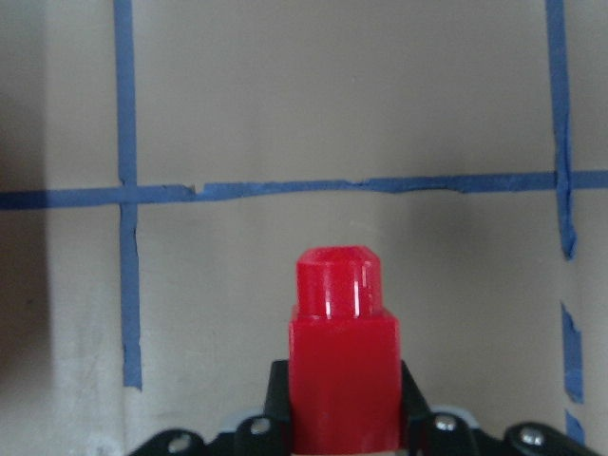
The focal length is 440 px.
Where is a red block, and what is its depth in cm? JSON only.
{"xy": [345, 358], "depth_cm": 12.1}
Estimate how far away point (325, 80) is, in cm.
24.1
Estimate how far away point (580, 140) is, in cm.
23.9
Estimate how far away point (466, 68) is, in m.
0.240
